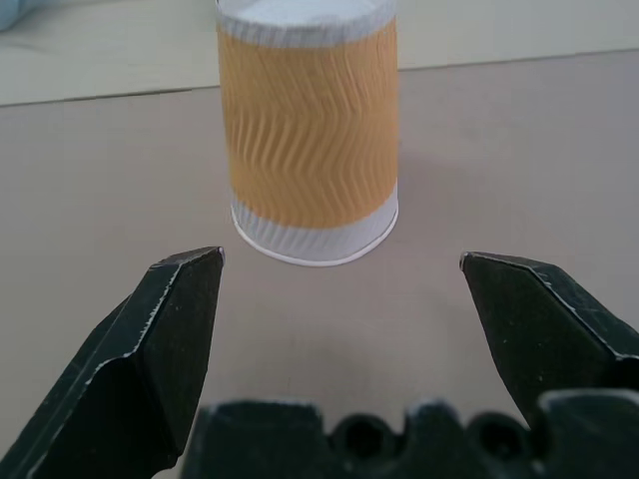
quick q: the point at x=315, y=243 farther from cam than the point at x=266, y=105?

yes

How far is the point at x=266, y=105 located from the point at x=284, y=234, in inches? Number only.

2.2

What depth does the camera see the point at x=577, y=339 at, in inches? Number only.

2.5

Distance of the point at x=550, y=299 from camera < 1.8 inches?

no

